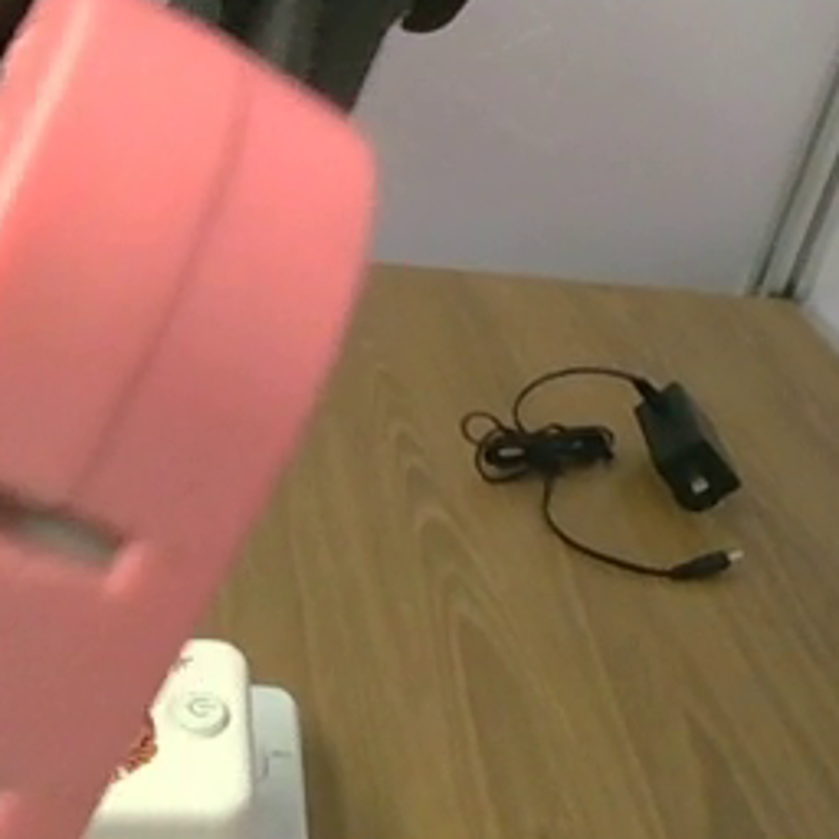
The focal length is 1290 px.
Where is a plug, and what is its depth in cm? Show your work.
Pixel: (689, 457)
Edges: (652, 392), (714, 504)
Span in pixels = √((714 - 652)² + (504 - 392)²) = 128 px
True span ≈ 5.8 cm
Distance = focal length × true span / span in pixels = 1290 × 5.8 / 128 = 58.5 cm
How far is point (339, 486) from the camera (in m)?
0.547
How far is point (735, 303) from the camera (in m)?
0.785
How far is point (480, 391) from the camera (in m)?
0.637
